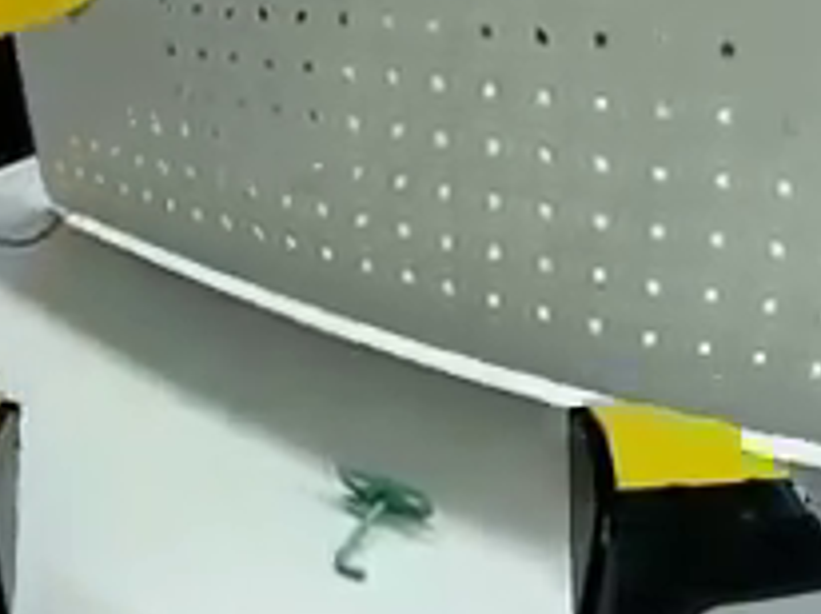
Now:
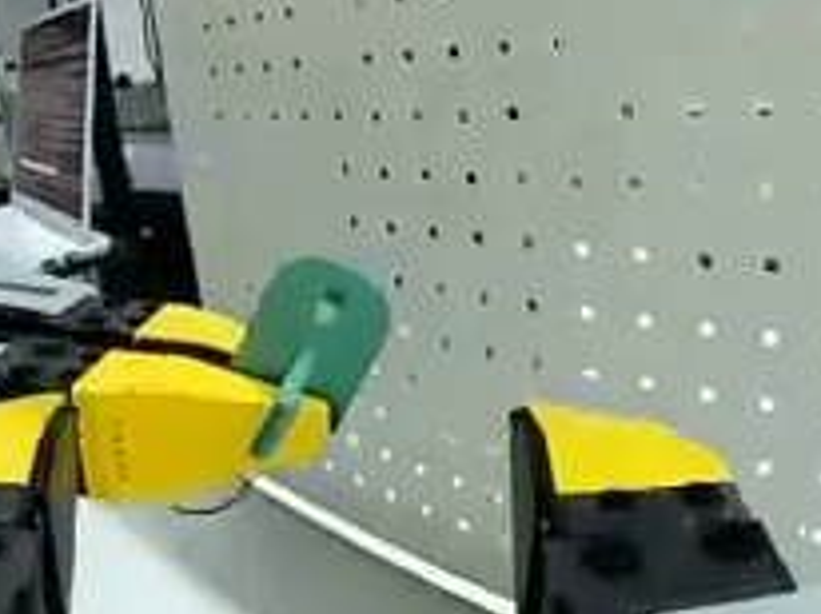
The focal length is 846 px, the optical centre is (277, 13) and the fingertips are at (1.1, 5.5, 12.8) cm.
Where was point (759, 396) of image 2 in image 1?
[537, 148]
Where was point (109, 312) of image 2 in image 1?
out of view
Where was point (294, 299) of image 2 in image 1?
out of view
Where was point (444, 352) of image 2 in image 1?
[240, 109]
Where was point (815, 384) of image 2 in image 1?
[581, 138]
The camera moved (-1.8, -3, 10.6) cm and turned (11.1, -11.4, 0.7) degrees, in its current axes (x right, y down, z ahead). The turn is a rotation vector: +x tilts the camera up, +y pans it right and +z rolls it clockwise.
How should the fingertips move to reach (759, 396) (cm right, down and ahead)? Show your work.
In image 1: (537, 148)
Lens distortion: too large to triangulate
Estimated depth: about 23.0 cm
Right of the camera: about 16.2 cm
Down from the camera: about 12.9 cm
Offset = (right, down, depth) - fingertips = (16.2, 12.9, 23.0) - (1.1, 5.5, 12.8) = (15.1, 7.4, 10.2) cm
Would closing now pinch that exact spot? no
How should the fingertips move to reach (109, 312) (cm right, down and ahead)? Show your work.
In image 1: out of view, so can't triangulate
Estimated depth: about 18.4 cm
Right of the camera: about -3.9 cm
Down from the camera: about 6.9 cm
Offset = (right, down, depth) - fingertips = (-3.9, 6.9, 18.4) - (1.1, 5.5, 12.8) = (-5.0, 1.4, 5.6) cm
Would closing now pinch that exact spot? no
